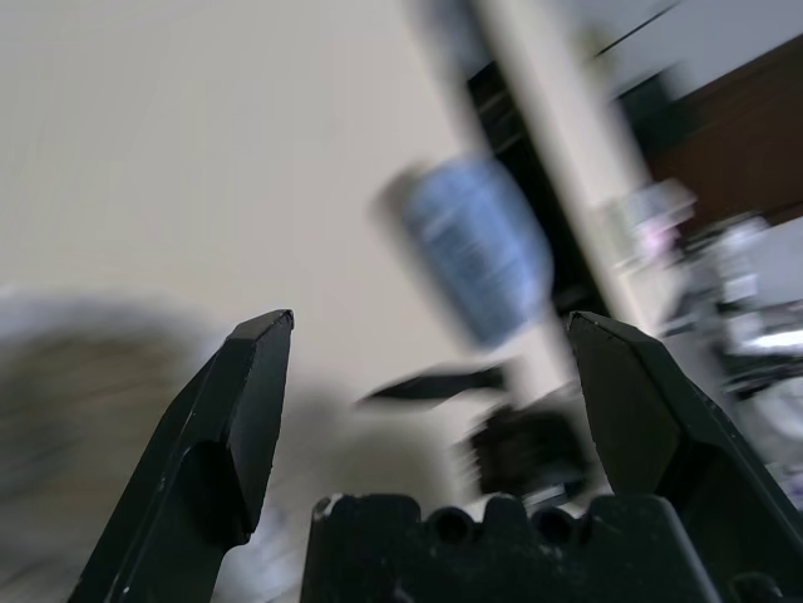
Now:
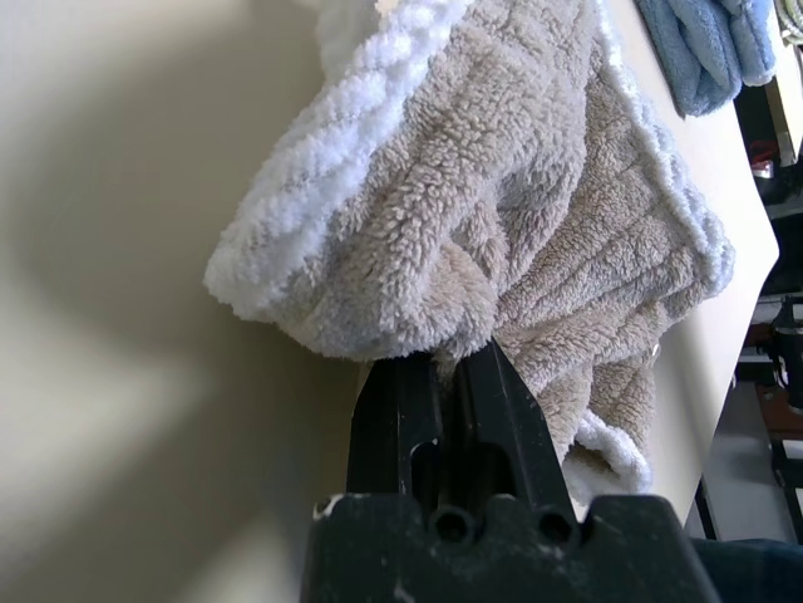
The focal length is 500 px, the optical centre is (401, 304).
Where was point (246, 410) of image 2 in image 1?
out of view
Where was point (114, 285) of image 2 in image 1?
out of view
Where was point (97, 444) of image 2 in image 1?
out of view
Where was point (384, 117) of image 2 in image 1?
out of view
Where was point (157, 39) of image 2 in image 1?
out of view
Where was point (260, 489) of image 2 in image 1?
out of view
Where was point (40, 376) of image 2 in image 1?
out of view
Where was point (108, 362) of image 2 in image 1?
out of view
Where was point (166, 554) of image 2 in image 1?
out of view
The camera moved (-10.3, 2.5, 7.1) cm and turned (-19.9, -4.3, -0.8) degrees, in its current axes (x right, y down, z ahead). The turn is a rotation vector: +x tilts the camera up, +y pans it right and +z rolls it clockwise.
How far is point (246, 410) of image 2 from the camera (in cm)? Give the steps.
Match in image 1: out of view, so can't triangulate
Depth by eye ≈ 10.1 cm
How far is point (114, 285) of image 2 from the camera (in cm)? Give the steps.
Match in image 1: out of view, so can't triangulate
Depth by eye ≈ 8.6 cm
